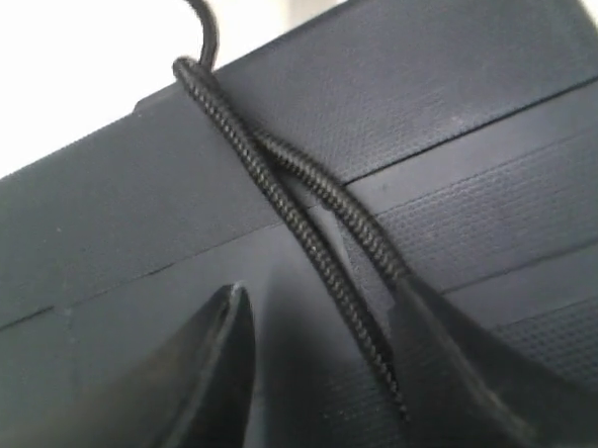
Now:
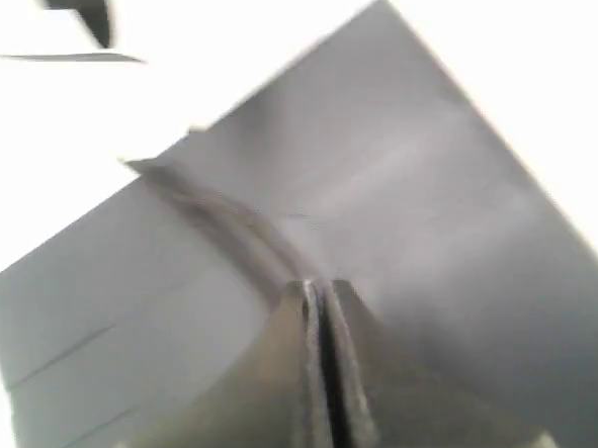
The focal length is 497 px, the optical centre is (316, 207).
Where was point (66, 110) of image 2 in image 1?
[59, 32]
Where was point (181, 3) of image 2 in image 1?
out of view
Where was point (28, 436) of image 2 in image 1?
out of view
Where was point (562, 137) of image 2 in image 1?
out of view
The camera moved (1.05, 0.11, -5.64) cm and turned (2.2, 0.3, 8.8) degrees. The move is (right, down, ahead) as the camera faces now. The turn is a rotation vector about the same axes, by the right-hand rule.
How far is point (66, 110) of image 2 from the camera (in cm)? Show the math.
Same point in image 1: (59, 32)
Lens distortion: small
With the camera's turn undone = (59, 32) rotated by (-2.2, -0.3, -8.8) degrees = (36, 94)
Parallax in x = 36 − 66 = -30 px
Pixels from centre = 36 − 316 = -280 px
Depth = (focal length × move right − pixels from centre × move ahead) ÷ parallax = (497 × 1.05 − (-280) × (-5.64)) ÷ (-30) = (521.85 − 1579.2) ÷ (-30) = -1057.35 ÷ (-30) = 35.2 cm
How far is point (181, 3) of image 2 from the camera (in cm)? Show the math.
Same point in image 1: out of view, so can't triangulate
Depth ≈ 32.8 cm
